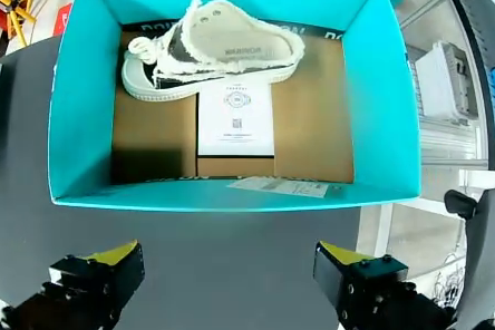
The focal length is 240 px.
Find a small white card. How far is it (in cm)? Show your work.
Position in the image: (234, 117)
Endpoints: (199, 120), (272, 120)
Span in the image = 272 - 199 = 73 px
True span ≈ 11.2 cm
Depth = focal length * true span / span in the image = 240 * 11.2 / 73 = 36.8 cm
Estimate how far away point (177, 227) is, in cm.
34.9
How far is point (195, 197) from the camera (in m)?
0.226
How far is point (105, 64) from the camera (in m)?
0.295
